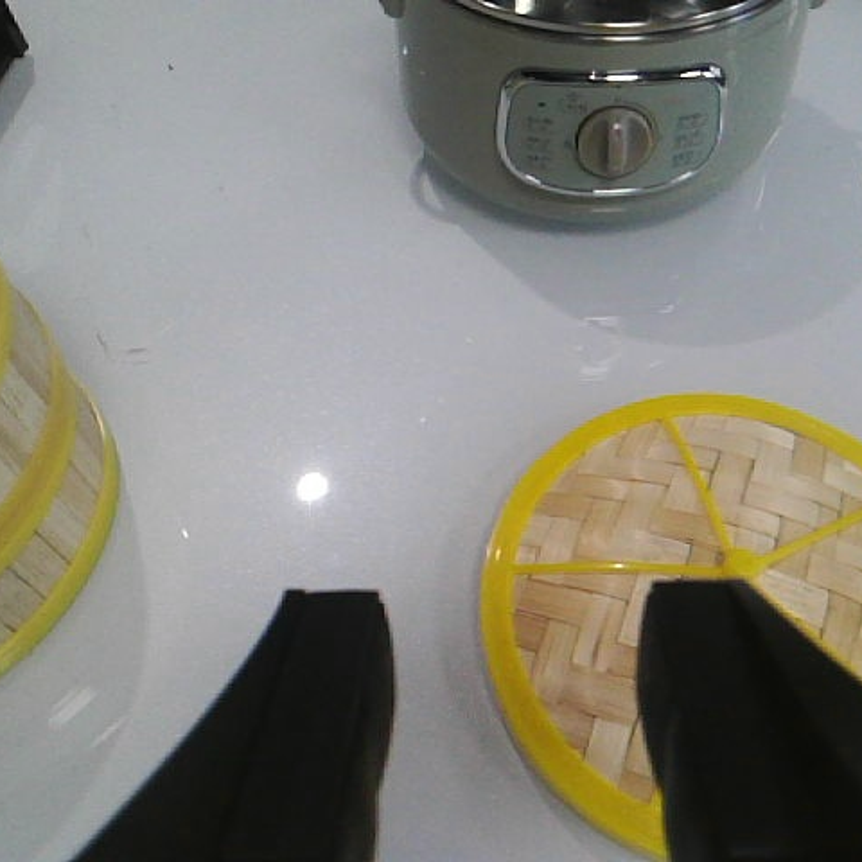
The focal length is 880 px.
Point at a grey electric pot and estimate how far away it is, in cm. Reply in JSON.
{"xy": [568, 108], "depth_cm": 45.7}
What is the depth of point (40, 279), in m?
0.536
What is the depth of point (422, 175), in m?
0.586
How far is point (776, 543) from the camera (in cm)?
39.4
